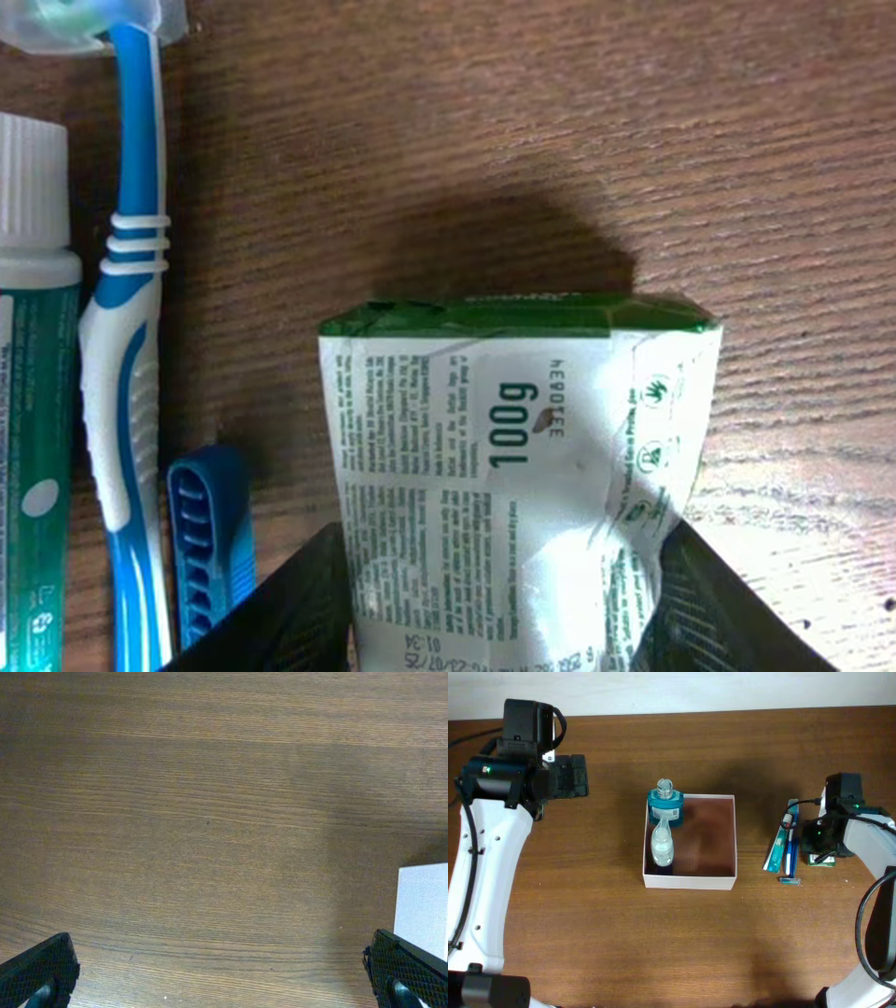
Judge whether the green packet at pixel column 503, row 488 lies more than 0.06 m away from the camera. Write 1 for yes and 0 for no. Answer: 1
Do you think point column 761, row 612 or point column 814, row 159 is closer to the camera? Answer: point column 761, row 612
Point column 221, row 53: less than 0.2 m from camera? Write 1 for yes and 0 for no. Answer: 1
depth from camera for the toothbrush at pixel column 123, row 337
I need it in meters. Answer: approximately 0.096 m
